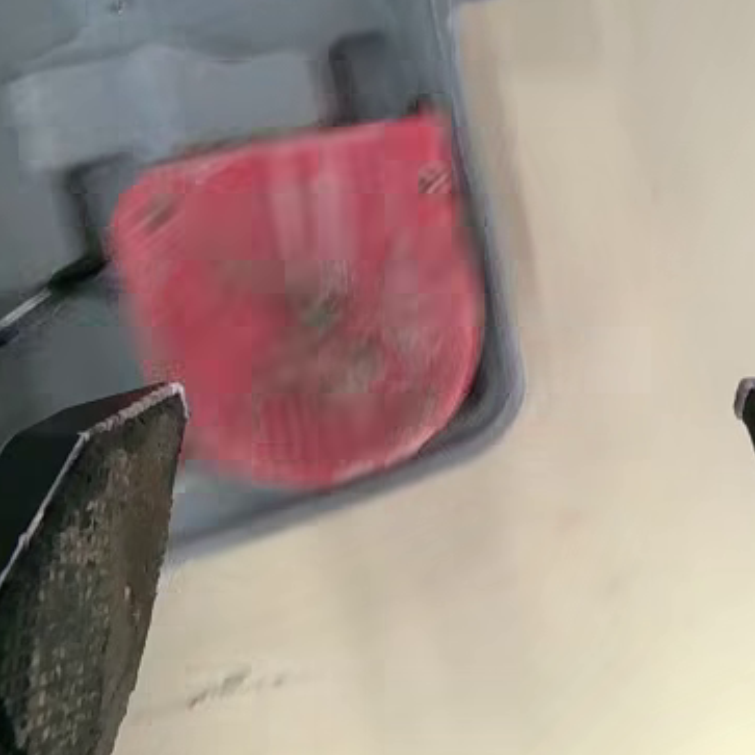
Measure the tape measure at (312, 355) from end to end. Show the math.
Physical size: about 6.0 cm
Endpoints: (268, 140), (338, 482)
Apparent size = sqrt((338 - 268)^2 + (482 - 140)^2) = 349 px
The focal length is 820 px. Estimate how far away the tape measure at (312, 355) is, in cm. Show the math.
Depth = focal length * physical size / apparent size = 820 * 6.0 / 349 = 14.1 cm
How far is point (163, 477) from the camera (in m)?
0.092
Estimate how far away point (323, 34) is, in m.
0.154
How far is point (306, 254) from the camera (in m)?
0.138
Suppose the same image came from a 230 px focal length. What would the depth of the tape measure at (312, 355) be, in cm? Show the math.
Depth = focal length * physical size / apparent size = 230 * 6.0 / 349 = 4.0 cm
